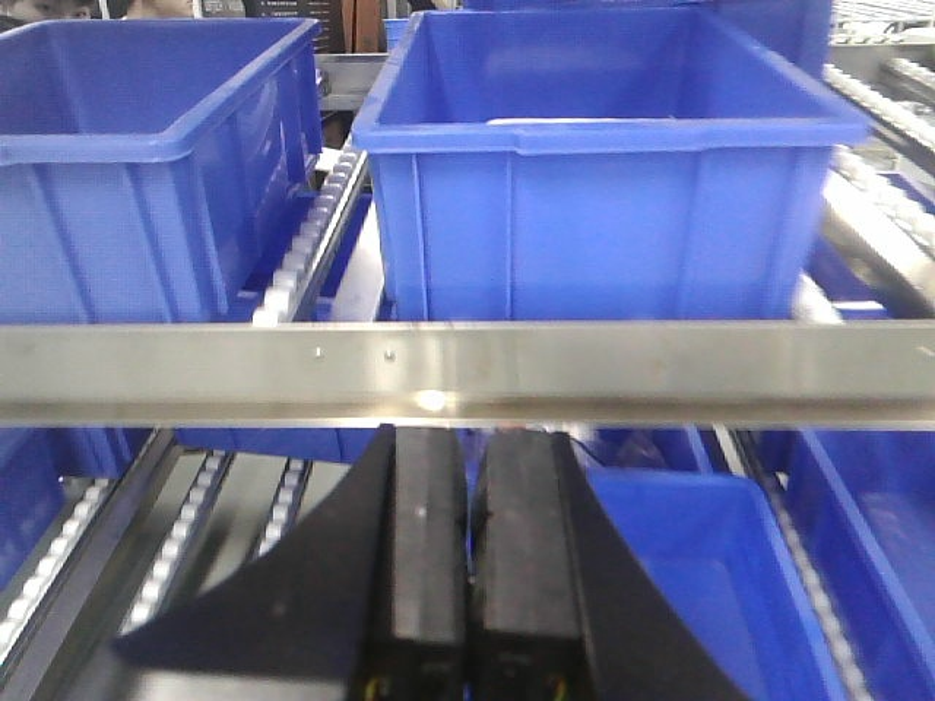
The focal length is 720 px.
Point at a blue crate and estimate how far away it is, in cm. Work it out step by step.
Position in the image: (666, 200)
Endpoints: (371, 165), (827, 162)
Size in the image = √((827 - 371)² + (165 - 162)²) = 456 px
Actual size ≈ 31.7 cm
Distance from the camera = focal length × actual size / size in the image = 720 × 31.7 / 456 = 50.1 cm
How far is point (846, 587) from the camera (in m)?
0.863
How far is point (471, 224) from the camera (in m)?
0.536
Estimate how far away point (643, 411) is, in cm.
58.8
